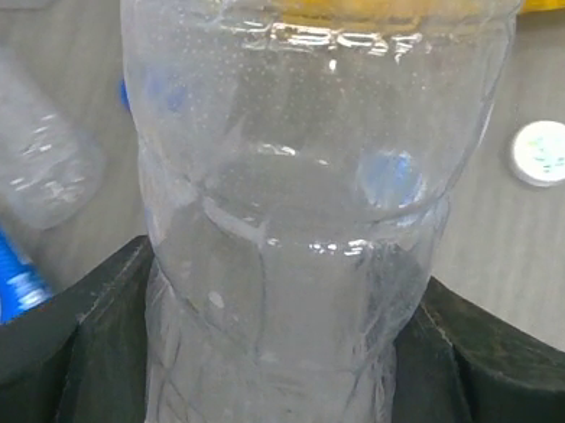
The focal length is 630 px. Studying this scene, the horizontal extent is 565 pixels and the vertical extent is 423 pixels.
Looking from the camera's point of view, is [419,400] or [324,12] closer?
[324,12]

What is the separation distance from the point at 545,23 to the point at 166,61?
0.290 metres

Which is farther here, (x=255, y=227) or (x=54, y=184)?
(x=54, y=184)

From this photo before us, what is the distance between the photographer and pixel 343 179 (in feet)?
0.256

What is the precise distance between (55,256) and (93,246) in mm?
22

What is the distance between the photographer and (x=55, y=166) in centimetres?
29.7

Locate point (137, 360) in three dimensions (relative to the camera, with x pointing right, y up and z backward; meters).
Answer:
(-0.029, -0.030, -0.128)

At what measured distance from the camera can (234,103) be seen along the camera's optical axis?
2.95 inches

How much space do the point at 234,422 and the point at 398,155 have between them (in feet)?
0.179

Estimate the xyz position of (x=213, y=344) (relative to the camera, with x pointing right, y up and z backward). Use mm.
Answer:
(-11, -21, -98)

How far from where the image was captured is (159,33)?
76 millimetres

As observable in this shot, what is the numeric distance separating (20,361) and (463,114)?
6.4 cm

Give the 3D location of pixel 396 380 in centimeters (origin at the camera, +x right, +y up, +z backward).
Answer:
(2.0, -3.0, -11.2)

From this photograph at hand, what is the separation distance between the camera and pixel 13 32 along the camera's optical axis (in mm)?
365

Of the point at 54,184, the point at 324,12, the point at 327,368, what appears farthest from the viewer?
the point at 54,184

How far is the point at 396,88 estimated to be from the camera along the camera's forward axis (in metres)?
0.074

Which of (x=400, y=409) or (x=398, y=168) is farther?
(x=400, y=409)

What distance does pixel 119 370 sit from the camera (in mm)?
110

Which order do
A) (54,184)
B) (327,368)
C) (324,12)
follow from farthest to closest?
(54,184) > (327,368) > (324,12)

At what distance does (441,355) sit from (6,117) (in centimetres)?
27.7

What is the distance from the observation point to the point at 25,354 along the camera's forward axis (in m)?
0.080

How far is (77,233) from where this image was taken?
33.9 cm

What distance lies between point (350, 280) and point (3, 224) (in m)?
0.293
